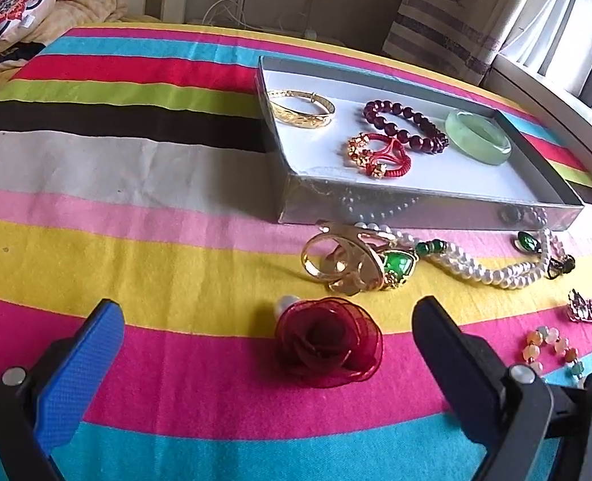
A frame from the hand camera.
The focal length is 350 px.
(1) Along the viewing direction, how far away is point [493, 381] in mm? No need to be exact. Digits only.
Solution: 71
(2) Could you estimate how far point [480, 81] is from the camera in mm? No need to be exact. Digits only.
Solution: 639
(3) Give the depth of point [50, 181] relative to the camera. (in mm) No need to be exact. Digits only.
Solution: 165
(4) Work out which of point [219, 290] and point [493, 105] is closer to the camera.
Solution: point [219, 290]
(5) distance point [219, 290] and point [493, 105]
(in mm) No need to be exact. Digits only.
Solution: 547
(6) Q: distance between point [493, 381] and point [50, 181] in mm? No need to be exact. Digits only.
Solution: 222
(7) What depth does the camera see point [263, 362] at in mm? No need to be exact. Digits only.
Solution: 136
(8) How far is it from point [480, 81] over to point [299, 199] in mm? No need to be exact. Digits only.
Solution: 696
